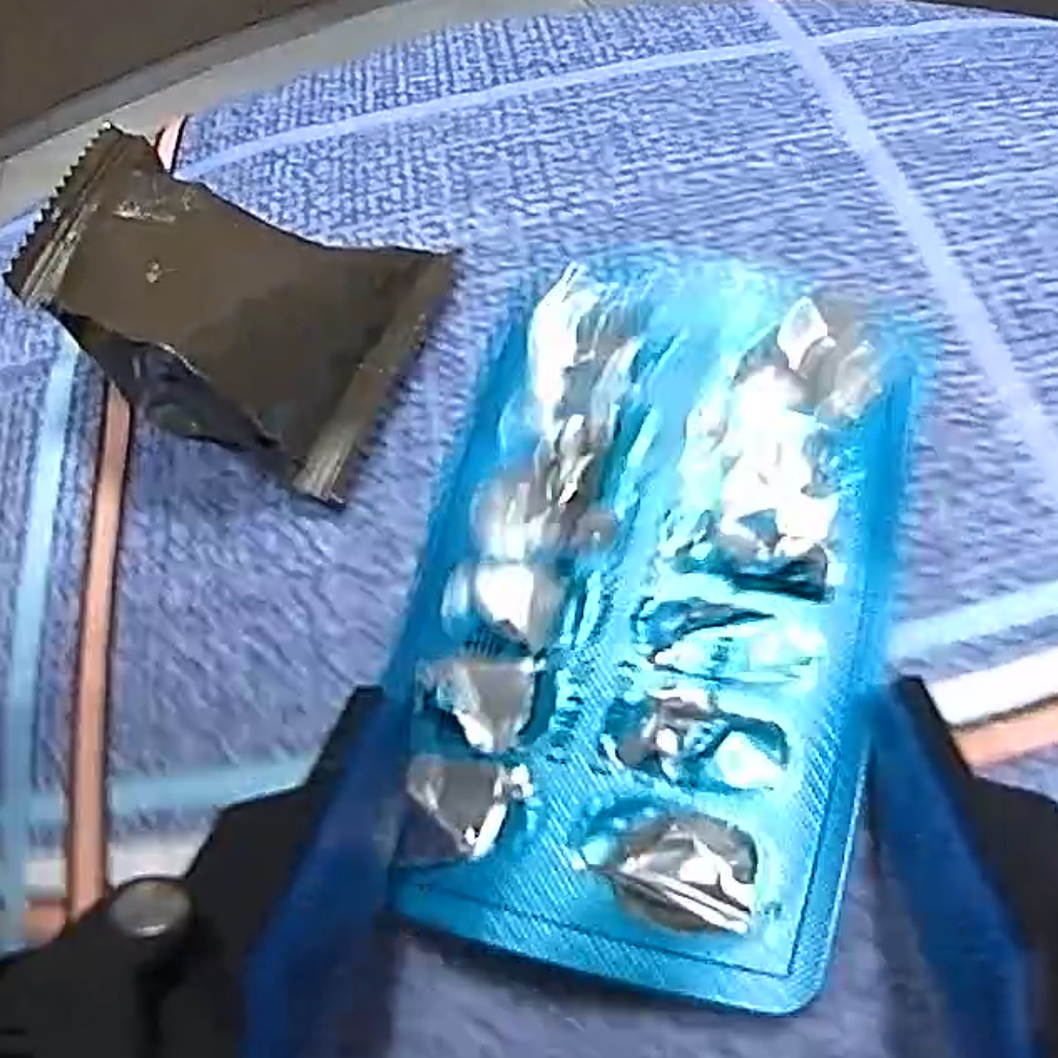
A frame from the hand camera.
Say the depth of the blue blister pack at [635, 672]. Write numbers in words. -> twelve centimetres
How far should the jaws open to grab the blue blister pack at [635, 672]? Write numbers in words. -> six centimetres
